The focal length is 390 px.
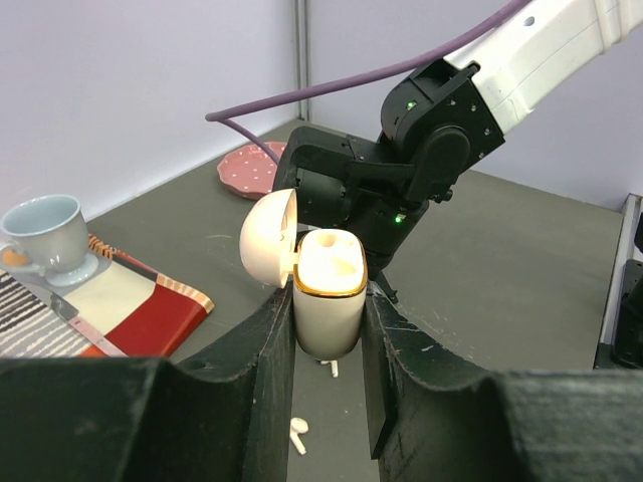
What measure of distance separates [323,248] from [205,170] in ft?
2.245

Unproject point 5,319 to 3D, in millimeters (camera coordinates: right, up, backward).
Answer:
(-381, -93, -461)

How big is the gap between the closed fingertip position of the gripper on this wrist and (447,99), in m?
0.168

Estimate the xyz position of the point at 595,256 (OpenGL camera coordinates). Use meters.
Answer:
(0.392, -0.022, -0.567)

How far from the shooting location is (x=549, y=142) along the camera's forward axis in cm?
72.3

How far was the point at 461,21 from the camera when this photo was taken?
706 mm

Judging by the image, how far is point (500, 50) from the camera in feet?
0.816

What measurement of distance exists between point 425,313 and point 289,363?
15.60 inches

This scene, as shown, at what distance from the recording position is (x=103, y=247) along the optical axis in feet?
1.821

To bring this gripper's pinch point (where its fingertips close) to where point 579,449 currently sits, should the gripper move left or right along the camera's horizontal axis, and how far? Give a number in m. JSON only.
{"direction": "right", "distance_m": 0.019}

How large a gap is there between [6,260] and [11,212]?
0.088m

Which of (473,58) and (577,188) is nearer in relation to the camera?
(473,58)

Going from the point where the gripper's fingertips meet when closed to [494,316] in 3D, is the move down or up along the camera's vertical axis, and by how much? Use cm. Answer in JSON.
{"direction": "down", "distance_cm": 7.3}

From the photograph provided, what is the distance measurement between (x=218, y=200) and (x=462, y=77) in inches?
20.07

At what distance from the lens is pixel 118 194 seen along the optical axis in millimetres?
686

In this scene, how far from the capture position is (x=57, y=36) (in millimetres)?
534

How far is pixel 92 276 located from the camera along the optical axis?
520mm

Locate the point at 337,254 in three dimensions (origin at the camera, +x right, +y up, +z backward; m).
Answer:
(0.003, -0.004, -0.127)

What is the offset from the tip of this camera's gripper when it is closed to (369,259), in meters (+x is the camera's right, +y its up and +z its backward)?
(0.036, 0.004, -0.188)

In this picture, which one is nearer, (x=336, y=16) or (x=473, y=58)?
(x=473, y=58)

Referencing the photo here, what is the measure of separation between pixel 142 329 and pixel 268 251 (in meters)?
0.404

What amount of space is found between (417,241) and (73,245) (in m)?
0.467

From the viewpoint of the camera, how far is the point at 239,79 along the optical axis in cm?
81.9

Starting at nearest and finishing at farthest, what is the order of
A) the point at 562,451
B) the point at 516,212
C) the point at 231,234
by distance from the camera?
the point at 562,451, the point at 231,234, the point at 516,212

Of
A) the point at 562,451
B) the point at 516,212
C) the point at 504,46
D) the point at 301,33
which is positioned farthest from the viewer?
the point at 301,33

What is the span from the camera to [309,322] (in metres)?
0.116
